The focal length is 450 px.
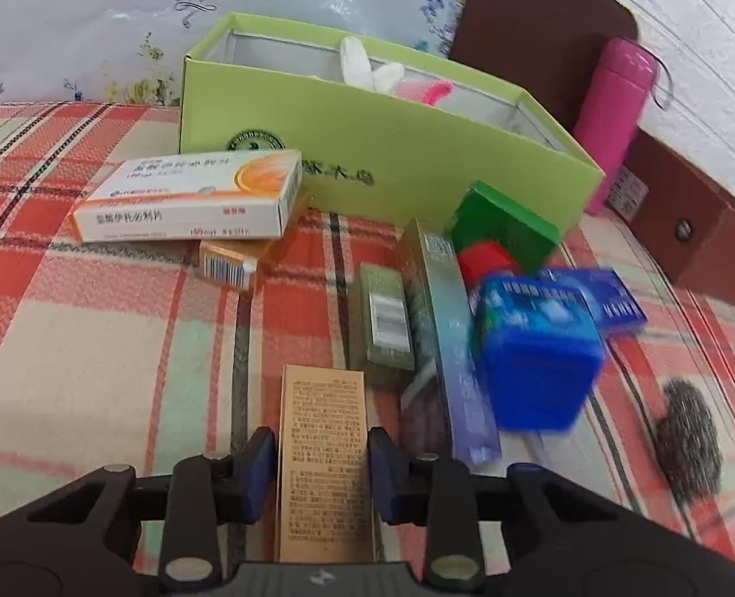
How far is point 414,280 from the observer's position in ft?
0.736

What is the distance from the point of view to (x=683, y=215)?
39.7 centimetres

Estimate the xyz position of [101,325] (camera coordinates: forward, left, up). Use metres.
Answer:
(0.178, 0.119, -0.011)

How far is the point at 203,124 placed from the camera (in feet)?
0.772

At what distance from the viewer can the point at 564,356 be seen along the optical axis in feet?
0.578

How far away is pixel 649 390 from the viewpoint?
27.8 centimetres

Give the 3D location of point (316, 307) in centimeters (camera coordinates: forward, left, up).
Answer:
(22.9, 2.6, -0.5)

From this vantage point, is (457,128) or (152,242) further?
(457,128)

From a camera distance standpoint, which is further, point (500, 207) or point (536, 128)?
point (536, 128)

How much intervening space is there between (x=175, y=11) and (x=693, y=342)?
56.6cm

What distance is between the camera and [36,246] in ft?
0.642

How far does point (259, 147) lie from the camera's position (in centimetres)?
25.1

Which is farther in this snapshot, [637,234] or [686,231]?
[637,234]

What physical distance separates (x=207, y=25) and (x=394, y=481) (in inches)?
15.84

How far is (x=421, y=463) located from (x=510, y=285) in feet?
0.420

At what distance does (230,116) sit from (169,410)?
16.6 cm

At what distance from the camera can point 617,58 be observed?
36.1cm

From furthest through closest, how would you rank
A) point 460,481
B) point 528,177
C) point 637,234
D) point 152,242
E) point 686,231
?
1. point 637,234
2. point 686,231
3. point 528,177
4. point 152,242
5. point 460,481

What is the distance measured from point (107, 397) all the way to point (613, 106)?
19.30 inches

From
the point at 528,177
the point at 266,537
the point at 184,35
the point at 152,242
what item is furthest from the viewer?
the point at 184,35

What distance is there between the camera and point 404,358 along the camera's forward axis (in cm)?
19.2

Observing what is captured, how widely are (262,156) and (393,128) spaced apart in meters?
0.078

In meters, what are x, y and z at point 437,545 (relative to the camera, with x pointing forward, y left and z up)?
(0.066, -0.013, -0.040)
